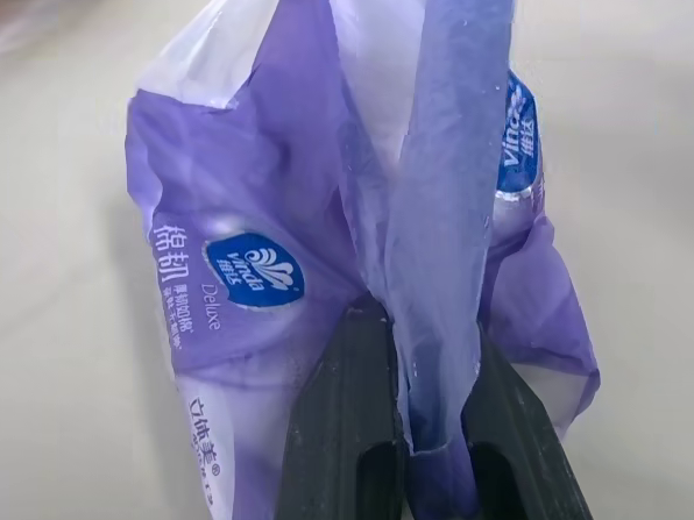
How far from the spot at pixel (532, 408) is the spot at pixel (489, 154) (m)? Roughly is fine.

0.04 m.

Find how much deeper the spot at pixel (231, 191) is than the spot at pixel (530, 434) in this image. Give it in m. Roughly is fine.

0.05 m.

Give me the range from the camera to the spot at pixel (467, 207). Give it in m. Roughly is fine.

0.06 m.

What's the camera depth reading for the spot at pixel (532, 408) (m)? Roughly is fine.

0.06 m.

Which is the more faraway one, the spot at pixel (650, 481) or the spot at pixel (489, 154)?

The spot at pixel (650, 481).

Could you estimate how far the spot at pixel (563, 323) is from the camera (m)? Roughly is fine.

0.10 m.

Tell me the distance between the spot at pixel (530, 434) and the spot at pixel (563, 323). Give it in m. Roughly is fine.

0.04 m.

